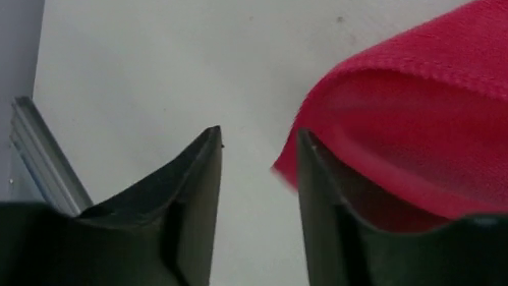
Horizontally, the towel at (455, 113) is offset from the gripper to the right.
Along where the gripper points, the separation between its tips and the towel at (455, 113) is 5 millimeters.
